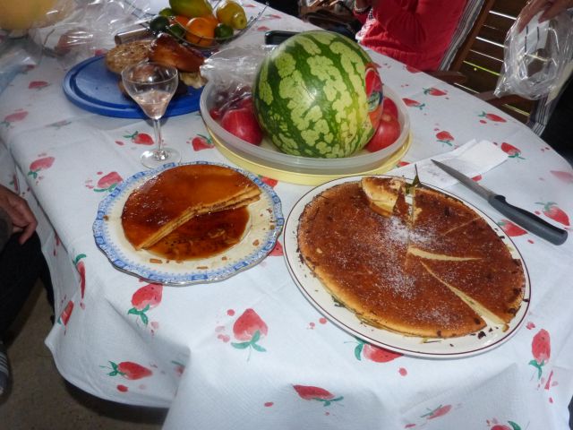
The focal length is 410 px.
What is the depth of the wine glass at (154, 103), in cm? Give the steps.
Edge pixels: (144, 61), (170, 163)
True size across the line of sight ~ 15.7 cm
Size in pixels = sqrt((170 - 144)**2 + (163 - 61)**2) = 105 px
Distance = focal length * true size / size in pixels = 410 * 15.7 / 105 = 61.3 cm
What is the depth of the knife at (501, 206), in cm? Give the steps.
Edge pixels: (432, 162), (567, 237)
True size across the line of sight ~ 23.9 cm
Size in pixels = sqrt((567 - 432)**2 + (237 - 162)**2) = 154 px
Distance = focal length * true size / size in pixels = 410 * 23.9 / 154 = 63.6 cm
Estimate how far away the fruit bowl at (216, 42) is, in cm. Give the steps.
Edge pixels: (147, 28), (262, 16)
True size across the line of sight ~ 28.6 cm
Size in pixels = sqrt((262 - 147)**2 + (28 - 16)**2) = 116 px
Distance = focal length * true size / size in pixels = 410 * 28.6 / 116 = 101.1 cm
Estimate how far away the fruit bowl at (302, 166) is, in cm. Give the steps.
Edge pixels: (208, 134), (411, 136)
True size across the line of sight ~ 37.1 cm
Size in pixels = sqrt((411 - 208)**2 + (136 - 134)**2) = 203 px
Distance = focal length * true size / size in pixels = 410 * 37.1 / 203 = 74.9 cm
